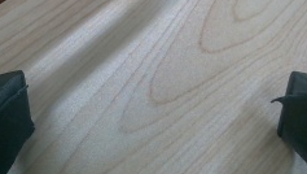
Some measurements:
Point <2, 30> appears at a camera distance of 113 millimetres.
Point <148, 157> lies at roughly 97 millimetres from the camera.
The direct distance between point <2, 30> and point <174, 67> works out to 73 millimetres.
